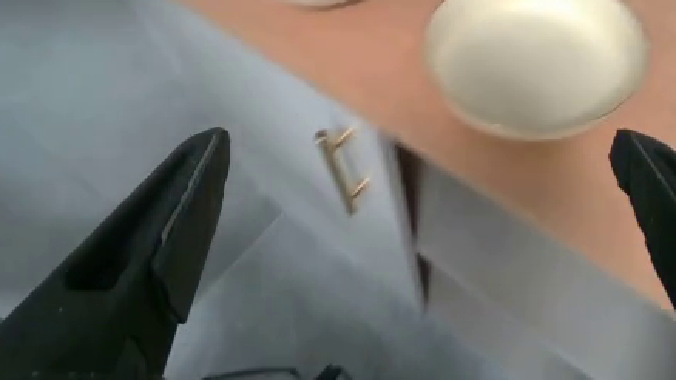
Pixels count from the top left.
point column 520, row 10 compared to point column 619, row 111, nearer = point column 619, row 111
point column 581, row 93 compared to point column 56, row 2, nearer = point column 581, row 93
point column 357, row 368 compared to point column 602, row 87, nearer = point column 602, row 87
